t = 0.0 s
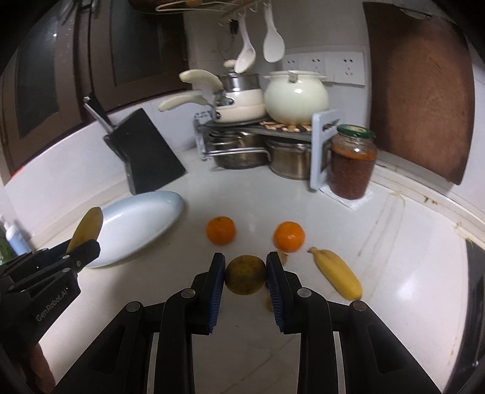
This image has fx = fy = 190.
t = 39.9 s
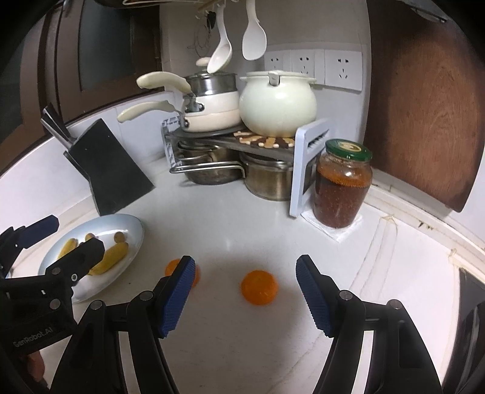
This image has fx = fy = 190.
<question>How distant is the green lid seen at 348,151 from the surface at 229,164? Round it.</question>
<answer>25 cm.</answer>
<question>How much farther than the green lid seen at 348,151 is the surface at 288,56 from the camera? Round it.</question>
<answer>8 cm.</answer>
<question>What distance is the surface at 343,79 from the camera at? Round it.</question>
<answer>28 cm.</answer>
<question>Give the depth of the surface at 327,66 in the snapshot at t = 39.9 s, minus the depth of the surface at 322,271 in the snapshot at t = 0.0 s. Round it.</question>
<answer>5 cm.</answer>
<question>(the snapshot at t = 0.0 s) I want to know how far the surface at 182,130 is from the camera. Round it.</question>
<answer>57 cm.</answer>
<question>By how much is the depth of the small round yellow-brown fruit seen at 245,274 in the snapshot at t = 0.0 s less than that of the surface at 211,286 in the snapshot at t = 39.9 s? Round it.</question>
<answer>14 cm.</answer>
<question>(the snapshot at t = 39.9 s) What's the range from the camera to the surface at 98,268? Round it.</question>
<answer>23 cm.</answer>
